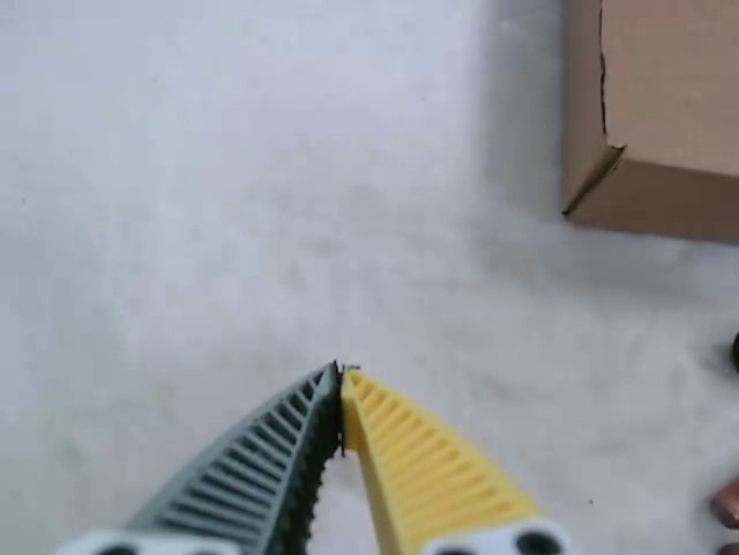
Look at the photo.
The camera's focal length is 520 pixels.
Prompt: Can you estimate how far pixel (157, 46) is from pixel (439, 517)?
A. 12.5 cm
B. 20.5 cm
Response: B.

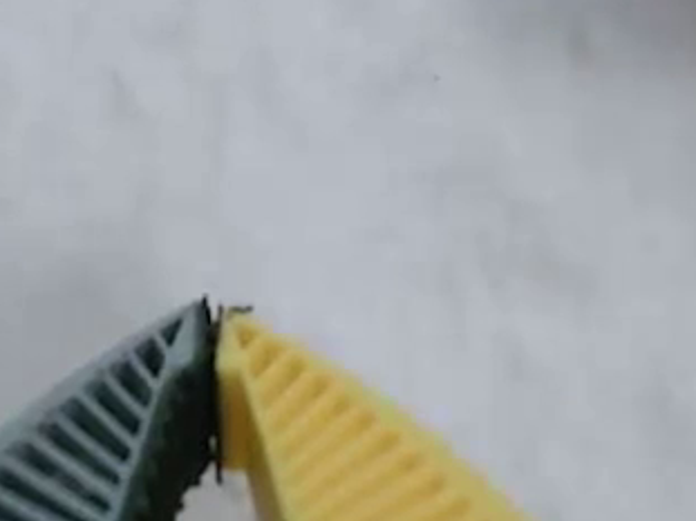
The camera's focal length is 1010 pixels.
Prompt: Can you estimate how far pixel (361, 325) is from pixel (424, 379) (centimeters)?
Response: 1.3 cm

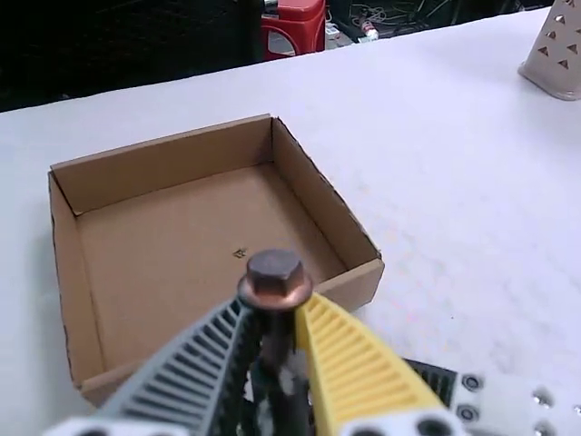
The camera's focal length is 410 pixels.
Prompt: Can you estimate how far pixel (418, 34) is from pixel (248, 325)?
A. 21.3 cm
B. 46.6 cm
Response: B.

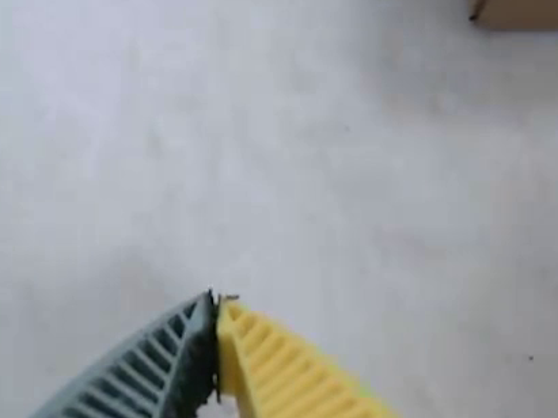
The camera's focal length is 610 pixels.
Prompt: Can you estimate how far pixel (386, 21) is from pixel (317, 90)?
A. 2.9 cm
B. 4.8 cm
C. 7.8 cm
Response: A.

